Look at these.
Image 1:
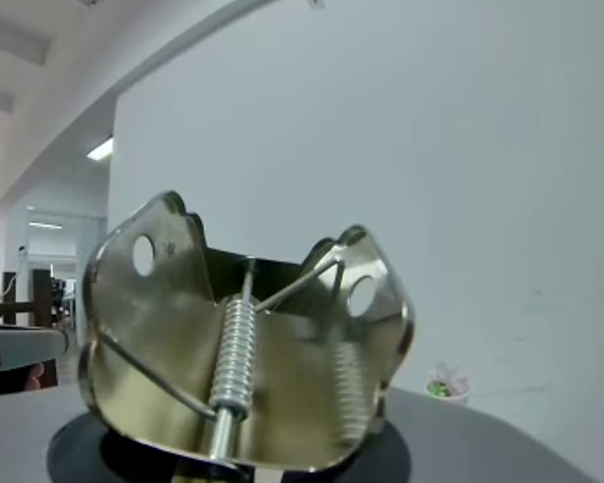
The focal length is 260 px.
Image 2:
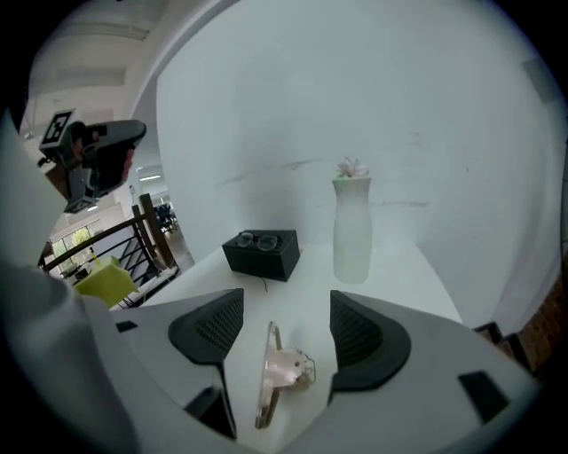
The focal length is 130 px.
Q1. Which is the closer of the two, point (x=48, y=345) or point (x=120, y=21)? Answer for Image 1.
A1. point (x=48, y=345)

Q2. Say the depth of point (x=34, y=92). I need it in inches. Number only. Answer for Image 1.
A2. 65

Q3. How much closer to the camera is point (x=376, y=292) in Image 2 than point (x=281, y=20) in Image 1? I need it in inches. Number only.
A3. 20

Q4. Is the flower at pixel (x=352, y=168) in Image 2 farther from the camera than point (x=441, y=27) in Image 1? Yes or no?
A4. No.

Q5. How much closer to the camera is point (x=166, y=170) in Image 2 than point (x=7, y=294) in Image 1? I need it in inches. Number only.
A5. 39

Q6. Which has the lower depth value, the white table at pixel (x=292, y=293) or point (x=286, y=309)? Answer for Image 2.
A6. point (x=286, y=309)

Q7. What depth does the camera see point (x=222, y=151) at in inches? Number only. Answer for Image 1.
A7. 30

